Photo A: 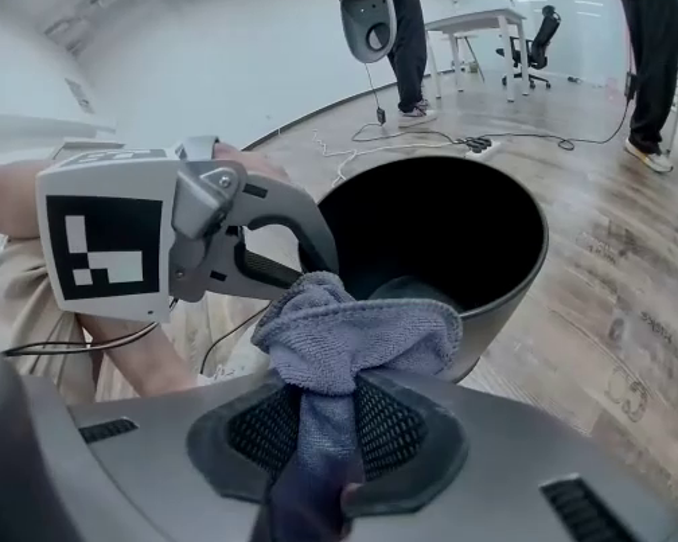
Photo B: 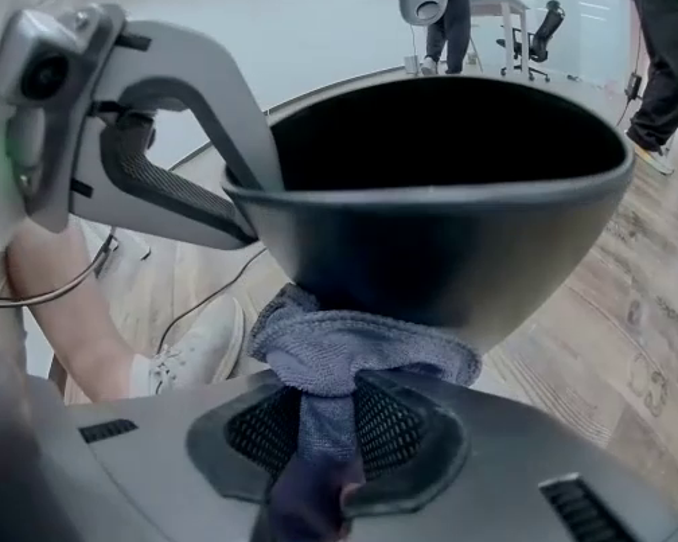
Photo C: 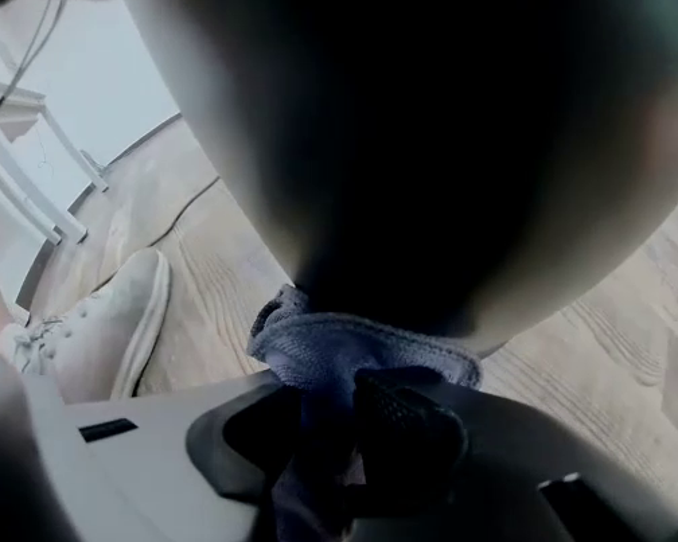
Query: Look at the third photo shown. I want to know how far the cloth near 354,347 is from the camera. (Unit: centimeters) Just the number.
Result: 9.0
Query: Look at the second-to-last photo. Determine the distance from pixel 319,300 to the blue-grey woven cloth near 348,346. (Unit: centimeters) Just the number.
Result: 3.0
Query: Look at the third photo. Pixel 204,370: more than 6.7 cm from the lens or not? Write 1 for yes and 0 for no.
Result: 1
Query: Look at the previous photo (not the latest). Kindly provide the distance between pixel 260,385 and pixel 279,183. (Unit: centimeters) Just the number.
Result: 9.4
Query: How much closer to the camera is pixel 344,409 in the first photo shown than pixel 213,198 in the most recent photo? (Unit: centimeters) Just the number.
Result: 19.8
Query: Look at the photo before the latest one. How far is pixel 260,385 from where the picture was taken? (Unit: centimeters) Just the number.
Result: 7.6
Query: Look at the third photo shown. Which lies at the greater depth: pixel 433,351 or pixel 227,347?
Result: pixel 227,347
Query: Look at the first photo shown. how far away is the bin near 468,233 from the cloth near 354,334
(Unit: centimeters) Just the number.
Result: 20.9
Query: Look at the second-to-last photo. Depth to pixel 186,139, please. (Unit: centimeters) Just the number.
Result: 194.8
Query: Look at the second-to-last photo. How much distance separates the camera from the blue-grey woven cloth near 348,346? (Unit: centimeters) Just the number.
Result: 9.0
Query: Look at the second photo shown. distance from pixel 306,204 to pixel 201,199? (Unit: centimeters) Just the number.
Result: 8.0
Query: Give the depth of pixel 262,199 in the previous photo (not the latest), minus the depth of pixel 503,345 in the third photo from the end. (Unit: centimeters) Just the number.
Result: -21.3
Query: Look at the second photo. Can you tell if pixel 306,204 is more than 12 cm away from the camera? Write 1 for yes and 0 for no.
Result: 0
